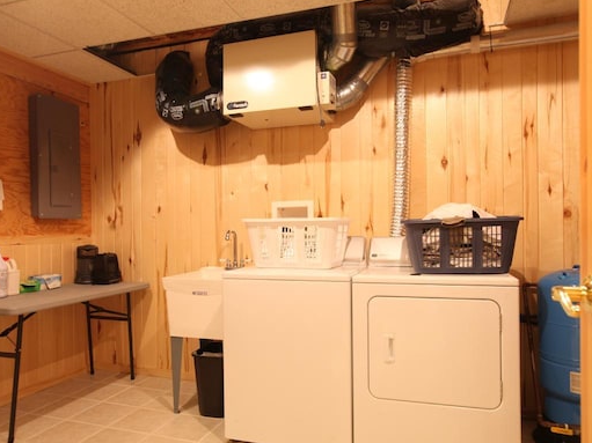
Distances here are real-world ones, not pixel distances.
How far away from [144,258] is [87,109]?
1347mm

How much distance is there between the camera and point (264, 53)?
2.82m

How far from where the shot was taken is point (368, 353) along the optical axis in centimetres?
218

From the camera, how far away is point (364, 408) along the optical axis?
2.18 meters

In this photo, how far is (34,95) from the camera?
3.18 meters

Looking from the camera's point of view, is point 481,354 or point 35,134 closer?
point 481,354

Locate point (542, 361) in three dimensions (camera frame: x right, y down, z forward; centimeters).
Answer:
(127, 72, 235)

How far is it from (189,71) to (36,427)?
2541 millimetres

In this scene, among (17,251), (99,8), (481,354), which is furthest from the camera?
(17,251)

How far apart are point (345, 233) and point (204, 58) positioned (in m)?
1.76

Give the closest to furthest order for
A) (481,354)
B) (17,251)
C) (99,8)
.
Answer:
(481,354) < (99,8) < (17,251)

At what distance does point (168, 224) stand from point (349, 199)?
143 cm

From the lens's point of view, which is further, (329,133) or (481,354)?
(329,133)

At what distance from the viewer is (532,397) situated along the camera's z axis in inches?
107

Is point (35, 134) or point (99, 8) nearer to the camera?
point (99, 8)

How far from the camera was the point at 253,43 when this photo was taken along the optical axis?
285 cm

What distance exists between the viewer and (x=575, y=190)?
266cm

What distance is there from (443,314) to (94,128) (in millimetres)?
3099

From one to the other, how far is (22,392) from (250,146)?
2342 mm

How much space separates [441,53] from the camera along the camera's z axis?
9.14 ft

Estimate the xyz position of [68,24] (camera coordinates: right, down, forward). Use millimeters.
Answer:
(-1333, -1155, 2629)

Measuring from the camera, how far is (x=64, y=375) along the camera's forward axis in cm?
341

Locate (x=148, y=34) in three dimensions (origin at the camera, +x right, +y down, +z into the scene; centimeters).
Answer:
(-92, -118, 282)
